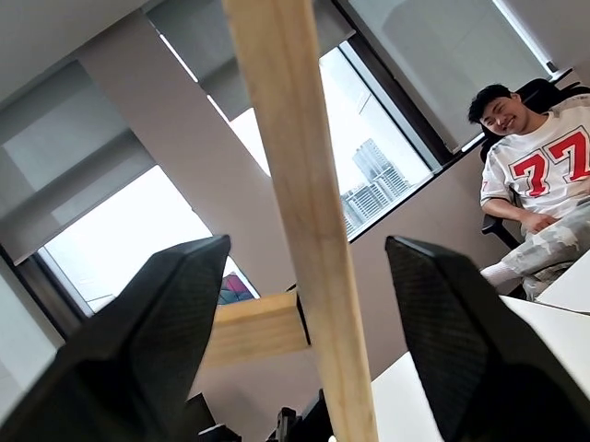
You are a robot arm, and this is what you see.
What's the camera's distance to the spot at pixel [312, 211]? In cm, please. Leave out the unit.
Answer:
7.6
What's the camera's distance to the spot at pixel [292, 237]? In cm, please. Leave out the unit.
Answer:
8.3
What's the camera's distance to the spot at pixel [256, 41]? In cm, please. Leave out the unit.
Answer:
6.4
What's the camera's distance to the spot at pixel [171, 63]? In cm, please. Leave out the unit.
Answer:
162.9
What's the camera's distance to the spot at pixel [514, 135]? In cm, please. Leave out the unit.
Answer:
132.5
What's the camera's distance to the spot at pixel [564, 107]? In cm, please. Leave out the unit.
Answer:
119.2
